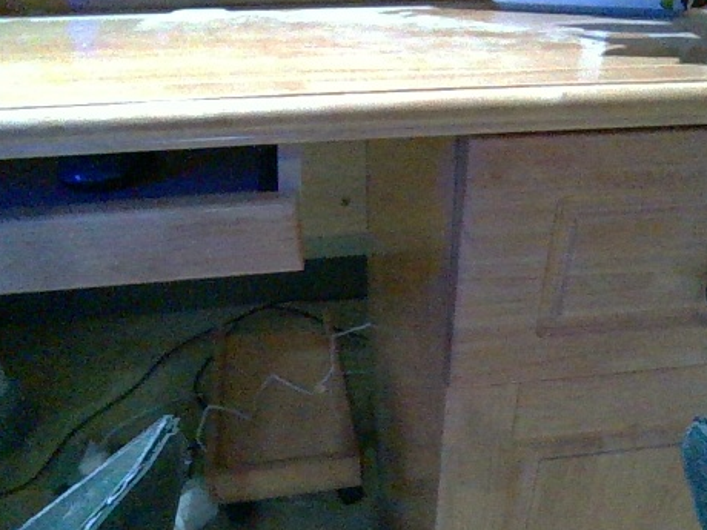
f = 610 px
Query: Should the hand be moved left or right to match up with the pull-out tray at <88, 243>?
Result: left
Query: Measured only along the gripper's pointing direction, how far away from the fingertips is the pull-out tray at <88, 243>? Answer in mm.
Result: 241
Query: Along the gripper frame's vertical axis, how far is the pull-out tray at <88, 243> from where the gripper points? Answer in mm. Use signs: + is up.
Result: -74
